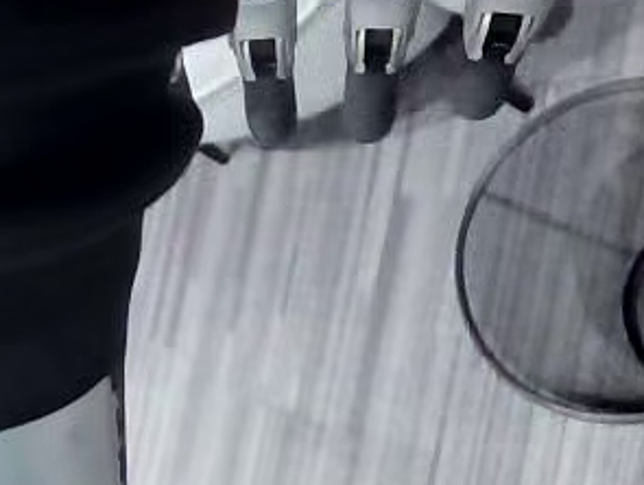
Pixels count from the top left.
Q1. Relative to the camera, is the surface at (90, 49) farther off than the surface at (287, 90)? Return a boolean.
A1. false

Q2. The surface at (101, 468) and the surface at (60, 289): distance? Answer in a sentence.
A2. Between the surface at (101, 468) and the surface at (60, 289), the distance is 2.3 centimetres.

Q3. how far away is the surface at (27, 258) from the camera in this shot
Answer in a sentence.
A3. From the viewpoint of this photo, the surface at (27, 258) is 5.2 centimetres away.

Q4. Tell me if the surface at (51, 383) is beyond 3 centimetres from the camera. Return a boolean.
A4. true

